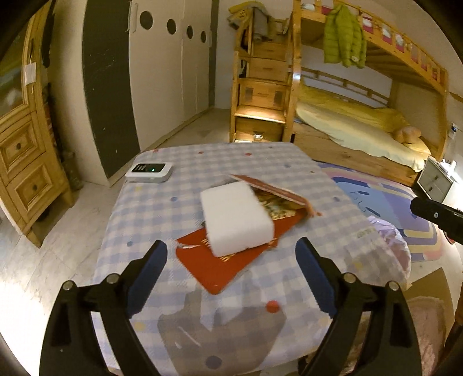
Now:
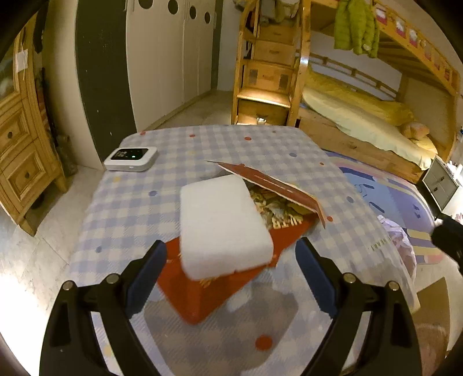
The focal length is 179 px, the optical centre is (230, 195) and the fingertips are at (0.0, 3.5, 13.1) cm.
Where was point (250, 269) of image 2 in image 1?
[258, 247]
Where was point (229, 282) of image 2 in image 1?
[243, 257]
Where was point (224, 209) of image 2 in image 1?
[234, 206]
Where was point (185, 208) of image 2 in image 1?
[206, 207]
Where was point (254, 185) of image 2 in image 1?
[256, 189]
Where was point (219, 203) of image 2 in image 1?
[230, 202]
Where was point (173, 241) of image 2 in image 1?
[195, 233]
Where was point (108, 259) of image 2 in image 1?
[139, 251]
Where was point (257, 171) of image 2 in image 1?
[257, 180]
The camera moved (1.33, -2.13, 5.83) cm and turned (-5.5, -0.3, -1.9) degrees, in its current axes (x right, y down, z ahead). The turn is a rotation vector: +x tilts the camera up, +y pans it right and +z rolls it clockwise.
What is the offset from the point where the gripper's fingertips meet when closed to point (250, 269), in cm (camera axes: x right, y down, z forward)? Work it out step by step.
Same point in image 1: (258, 247)
Lens distortion: small
Corrected for the turn = (258, 247) rotated by (5.5, 0.3, 1.9) degrees = (257, 230)
Parallax in y = 230 - 269 = -39 px
Pixels from centre = 230 - 195 = 35 px
Depth = (focal length * move down - pixels from centre * move ahead) / parallax = (179 * (-2.13) - 35 * 5.83) / (-39) = (-381.27 - 204.05) / (-39) = -585.32 / (-39) = 15.0 cm
Right of the camera ≈ 1.8 cm
Down from the camera ≈ 6.7 cm
Offset = (right, down, depth) - fingertips = (1.8, 6.7, 15.0) - (0.0, 3.5, 13.1) = (1.8, 3.2, 1.9) cm
Between the fingers? no
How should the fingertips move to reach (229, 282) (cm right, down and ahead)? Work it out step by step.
Same point in image 1: (243, 257)
Lens distortion: too large to triangulate
Depth ≈ 13.7 cm
Right of the camera ≈ -0.1 cm
Down from the camera ≈ 7.3 cm
Offset = (right, down, depth) - fingertips = (-0.1, 7.3, 13.7) - (0.0, 3.5, 13.1) = (-0.1, 3.8, 0.6) cm
Between the fingers? no
